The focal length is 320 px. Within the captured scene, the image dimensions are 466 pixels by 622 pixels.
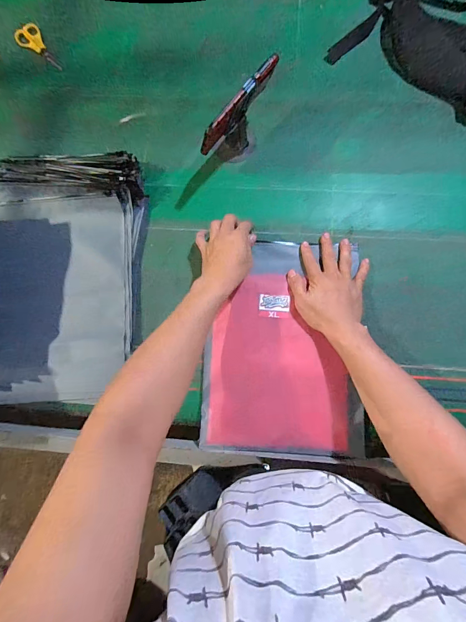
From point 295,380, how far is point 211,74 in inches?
24.02

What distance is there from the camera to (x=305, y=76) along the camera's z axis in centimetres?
60.2

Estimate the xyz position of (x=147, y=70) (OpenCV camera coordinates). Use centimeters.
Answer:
(-17.0, -47.8, 62.9)

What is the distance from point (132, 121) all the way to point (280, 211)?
1.111 feet

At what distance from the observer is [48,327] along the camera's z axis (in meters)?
0.653

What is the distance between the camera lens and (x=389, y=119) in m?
0.573

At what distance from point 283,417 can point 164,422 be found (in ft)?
0.735

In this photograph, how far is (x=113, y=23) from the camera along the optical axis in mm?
637

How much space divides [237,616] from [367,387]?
0.968 feet

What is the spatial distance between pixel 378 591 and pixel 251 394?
11.66 inches

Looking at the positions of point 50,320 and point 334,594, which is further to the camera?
point 50,320

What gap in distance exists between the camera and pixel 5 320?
0.599 m

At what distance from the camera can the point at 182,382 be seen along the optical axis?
15.19 inches

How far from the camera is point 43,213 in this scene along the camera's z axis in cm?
56.0

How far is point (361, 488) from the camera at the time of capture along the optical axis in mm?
427

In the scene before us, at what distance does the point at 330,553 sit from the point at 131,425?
21.5 cm

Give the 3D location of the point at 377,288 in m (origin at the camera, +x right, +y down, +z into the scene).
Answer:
(0.243, -0.038, 0.532)

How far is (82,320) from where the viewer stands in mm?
542

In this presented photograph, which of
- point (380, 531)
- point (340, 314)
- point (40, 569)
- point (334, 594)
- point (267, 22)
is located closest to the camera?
point (40, 569)

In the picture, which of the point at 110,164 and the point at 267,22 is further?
the point at 267,22

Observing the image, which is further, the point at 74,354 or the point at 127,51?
the point at 127,51

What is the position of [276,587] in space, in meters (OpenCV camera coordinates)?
(0.033, 0.209, 0.239)

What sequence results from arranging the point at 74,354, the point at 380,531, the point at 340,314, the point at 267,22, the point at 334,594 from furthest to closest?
1. the point at 267,22
2. the point at 74,354
3. the point at 340,314
4. the point at 380,531
5. the point at 334,594
